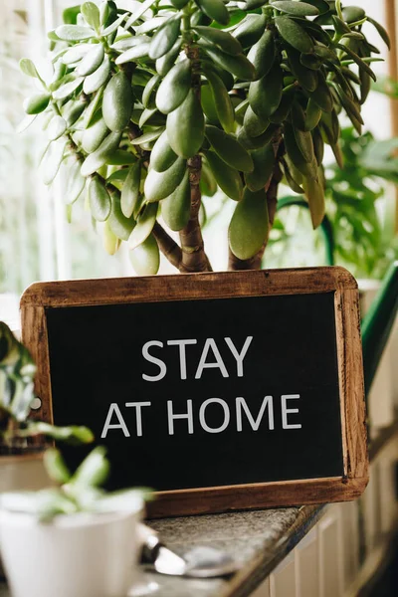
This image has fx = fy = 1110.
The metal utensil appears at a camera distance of 85.7 cm.
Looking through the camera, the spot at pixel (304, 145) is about 97.8 cm away.
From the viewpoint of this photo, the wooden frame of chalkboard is 98.3 cm away.
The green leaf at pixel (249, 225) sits 99.9 cm from the camera.
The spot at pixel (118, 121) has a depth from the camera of 93.3 cm.
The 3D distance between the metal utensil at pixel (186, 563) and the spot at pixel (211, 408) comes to 16.6 cm.
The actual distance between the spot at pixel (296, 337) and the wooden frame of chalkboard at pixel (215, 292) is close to 8.6 cm.
